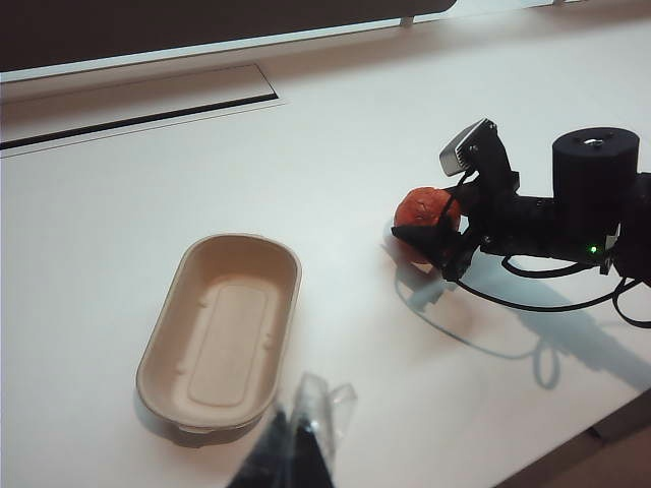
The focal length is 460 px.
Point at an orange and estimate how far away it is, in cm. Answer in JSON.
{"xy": [422, 209], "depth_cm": 49.3}
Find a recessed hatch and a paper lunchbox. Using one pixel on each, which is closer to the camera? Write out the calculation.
Recessed hatch: pixel (143, 102), depth ≈ 66.0 cm
Paper lunchbox: pixel (222, 336), depth ≈ 44.9 cm
Depths: 44.9 < 66.0
Closer: paper lunchbox
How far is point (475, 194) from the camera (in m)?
0.457
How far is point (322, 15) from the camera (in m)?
0.779
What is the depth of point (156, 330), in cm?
39.5
